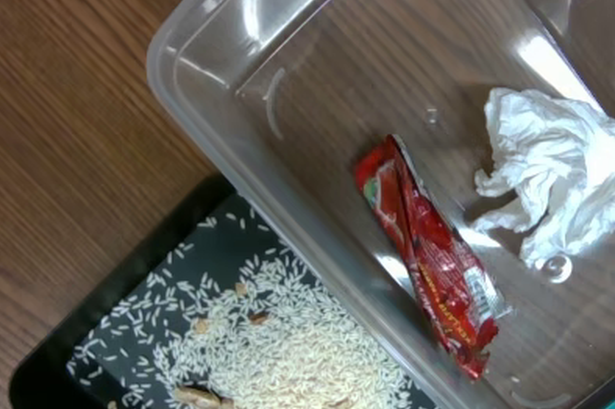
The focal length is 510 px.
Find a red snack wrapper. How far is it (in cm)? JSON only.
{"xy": [459, 298], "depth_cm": 28.4}
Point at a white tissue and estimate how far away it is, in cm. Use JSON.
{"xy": [592, 184], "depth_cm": 25.8}
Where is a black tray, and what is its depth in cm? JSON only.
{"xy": [53, 405], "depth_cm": 29.4}
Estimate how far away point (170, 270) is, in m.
0.296
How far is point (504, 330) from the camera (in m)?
0.319
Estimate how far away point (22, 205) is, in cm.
28.7
